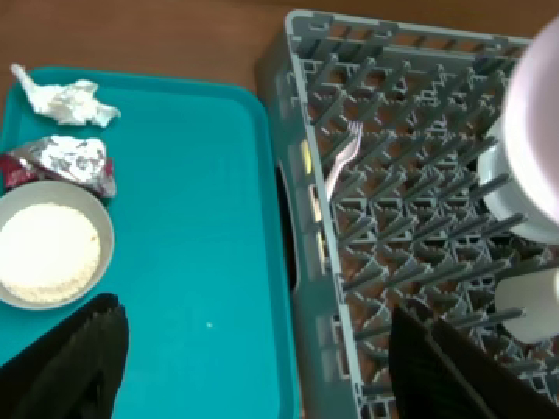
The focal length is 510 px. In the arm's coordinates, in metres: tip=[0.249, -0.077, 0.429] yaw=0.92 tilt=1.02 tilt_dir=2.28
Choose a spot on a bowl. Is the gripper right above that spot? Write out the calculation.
Bowl: pixel (63, 193)
Spot straight below the gripper: (98, 405)
Error right in the image ≈ -0.065 m
Error up in the image ≈ 0.182 m
Image right, in the arm's axes = (cos(yaw), sin(yaw)) = (cos(0.92), sin(0.92)) = (0.606, 0.796)
Image up, in the arm's axes = (-sin(yaw), cos(yaw)) = (-0.796, 0.606)
Move = error right × image right + error up × image up = -0.065 × (0.606, 0.796) + 0.182 × (-0.796, 0.606) = (-0.184, 0.059) m
Goal = tip + move = (0.249, -0.077) + (-0.184, 0.059) = (0.065, -0.018) m
Length of the move = √((-0.184)² + 0.059²) = 0.193 m
Lined up (within 0.02 m)? 0.193 ≥ 0.02, so no
